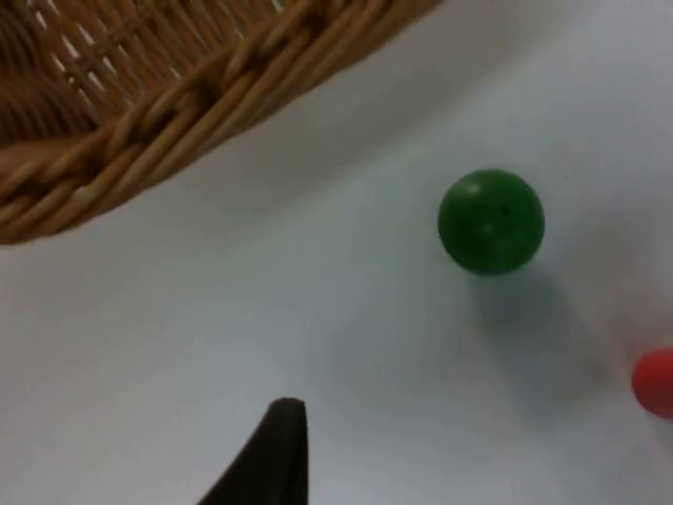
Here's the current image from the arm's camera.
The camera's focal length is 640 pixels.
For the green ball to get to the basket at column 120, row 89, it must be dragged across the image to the left.
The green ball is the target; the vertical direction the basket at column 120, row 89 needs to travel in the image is down.
